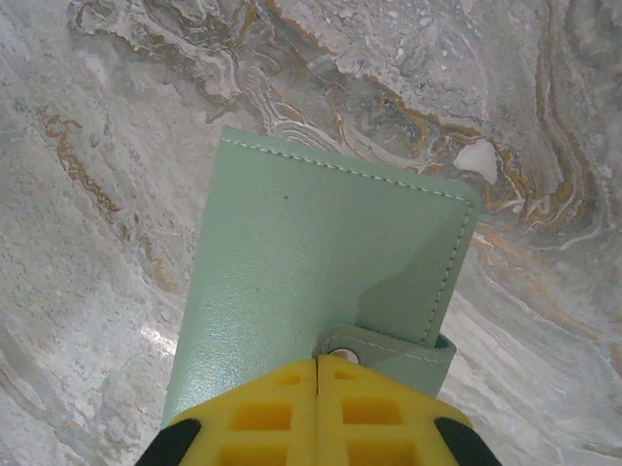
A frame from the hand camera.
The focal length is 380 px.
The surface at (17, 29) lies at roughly 20 cm from the camera.
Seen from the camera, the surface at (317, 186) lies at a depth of 10 cm.
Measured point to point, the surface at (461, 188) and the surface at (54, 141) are 21 cm apart.
